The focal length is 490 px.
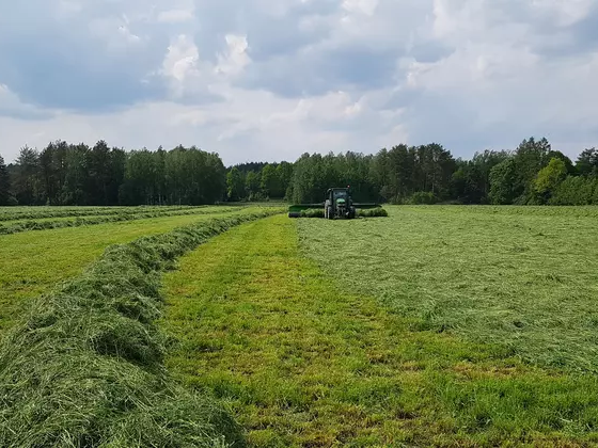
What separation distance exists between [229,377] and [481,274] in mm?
7505

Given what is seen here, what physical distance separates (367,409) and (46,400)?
2.71 m

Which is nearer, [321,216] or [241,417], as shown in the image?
[241,417]

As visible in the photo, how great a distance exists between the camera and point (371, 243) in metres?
17.7

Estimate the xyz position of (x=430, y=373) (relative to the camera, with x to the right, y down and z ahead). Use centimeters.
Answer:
(144, 163, 527)

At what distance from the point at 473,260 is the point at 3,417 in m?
11.6

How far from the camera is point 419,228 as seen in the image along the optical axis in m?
24.7

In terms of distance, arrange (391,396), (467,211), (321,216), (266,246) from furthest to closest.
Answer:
(467,211) > (321,216) > (266,246) > (391,396)

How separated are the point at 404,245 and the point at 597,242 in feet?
22.8

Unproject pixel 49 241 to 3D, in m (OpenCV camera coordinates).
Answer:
(-9.30, 0.66, 18.60)

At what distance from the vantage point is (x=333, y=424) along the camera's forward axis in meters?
4.27

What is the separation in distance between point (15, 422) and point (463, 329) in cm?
550

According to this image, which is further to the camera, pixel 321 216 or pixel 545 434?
pixel 321 216

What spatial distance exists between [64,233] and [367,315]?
18876 mm

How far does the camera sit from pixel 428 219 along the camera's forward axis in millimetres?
33956

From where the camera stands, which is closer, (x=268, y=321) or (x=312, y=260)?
(x=268, y=321)

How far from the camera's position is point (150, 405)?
3.89 m

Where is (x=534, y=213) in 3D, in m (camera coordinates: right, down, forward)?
(20.56, -0.88, 41.94)

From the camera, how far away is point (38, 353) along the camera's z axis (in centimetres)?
494

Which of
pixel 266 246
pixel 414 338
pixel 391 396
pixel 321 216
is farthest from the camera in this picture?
pixel 321 216

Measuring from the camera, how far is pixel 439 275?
35.7 ft

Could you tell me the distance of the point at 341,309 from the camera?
26.8ft

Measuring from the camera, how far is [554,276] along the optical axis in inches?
414
